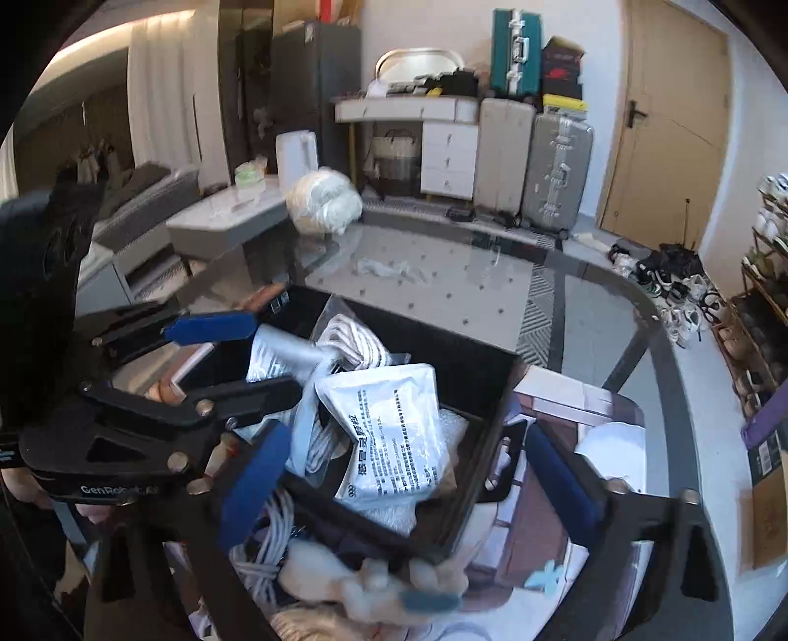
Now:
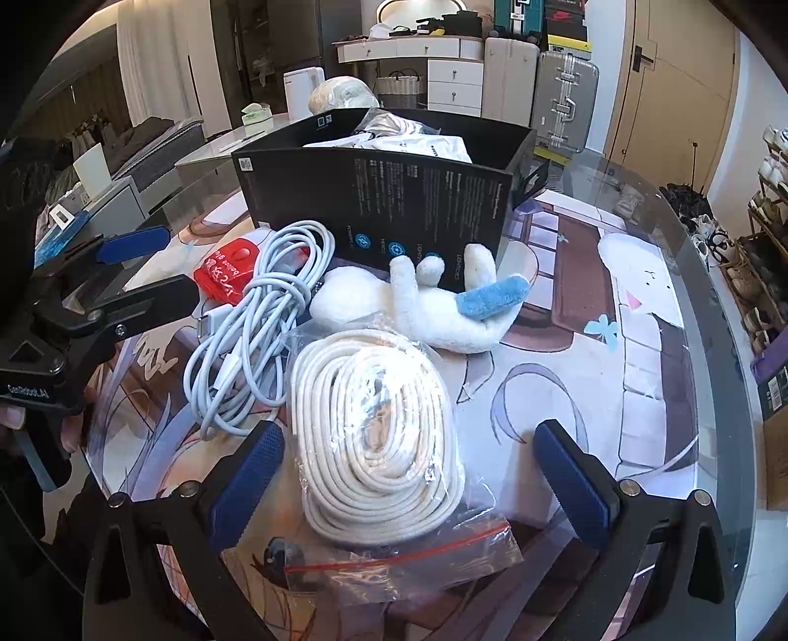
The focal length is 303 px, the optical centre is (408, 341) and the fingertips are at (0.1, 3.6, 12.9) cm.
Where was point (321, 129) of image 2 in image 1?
[276, 313]
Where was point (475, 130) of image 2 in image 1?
[452, 357]
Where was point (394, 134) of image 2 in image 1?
[355, 365]
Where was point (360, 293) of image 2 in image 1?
[314, 584]
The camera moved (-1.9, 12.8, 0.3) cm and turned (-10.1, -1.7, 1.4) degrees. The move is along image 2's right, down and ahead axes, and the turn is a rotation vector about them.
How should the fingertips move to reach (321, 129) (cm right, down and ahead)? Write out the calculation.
Match in image 1: (276, 313)
Lens distortion: too large to triangulate
Depth ≈ 20.5 cm
Right of the camera ≈ -7.5 cm
Down from the camera ≈ -18.2 cm
From the fingertips = (right, down, depth) - fingertips = (-7.5, -18.2, 20.5) - (0.1, 3.6, 12.9) = (-7.6, -21.8, 7.6) cm
Between the fingers? no
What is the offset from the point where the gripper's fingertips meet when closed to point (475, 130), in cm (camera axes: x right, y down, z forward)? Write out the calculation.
Match in image 1: (452, 357)
Lens distortion: too large to triangulate
Depth ≈ 17.9 cm
Right of the camera ≈ 4.9 cm
Down from the camera ≈ -15.4 cm
From the fingertips = (right, down, depth) - fingertips = (4.9, -15.4, 17.9) - (0.1, 3.6, 12.9) = (4.8, -19.0, 5.0) cm
Between the fingers? no
